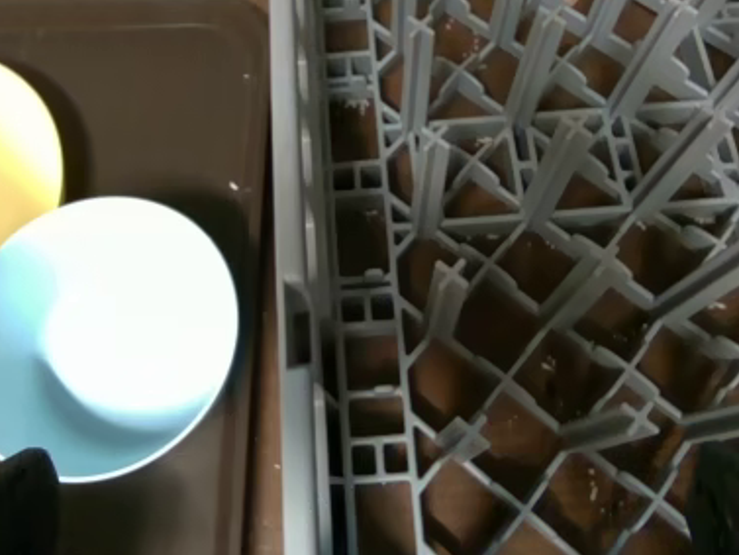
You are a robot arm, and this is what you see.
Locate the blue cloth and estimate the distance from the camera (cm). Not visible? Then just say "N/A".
N/A

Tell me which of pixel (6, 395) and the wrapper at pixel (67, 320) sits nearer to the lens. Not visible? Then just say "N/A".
N/A

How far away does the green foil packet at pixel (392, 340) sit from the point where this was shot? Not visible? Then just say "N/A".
N/A

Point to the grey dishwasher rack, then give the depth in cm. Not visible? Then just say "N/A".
(624, 214), 30.7cm

